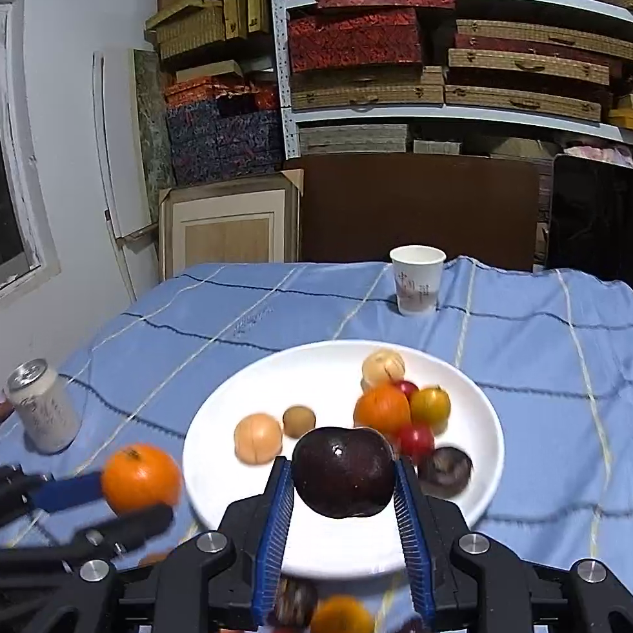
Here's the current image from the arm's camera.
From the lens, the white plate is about 40.3 cm away.
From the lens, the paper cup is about 47.9 cm away.
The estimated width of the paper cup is 5.9 cm.
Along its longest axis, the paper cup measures 9.7 cm.
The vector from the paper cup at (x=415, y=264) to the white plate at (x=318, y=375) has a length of 19.3 cm.
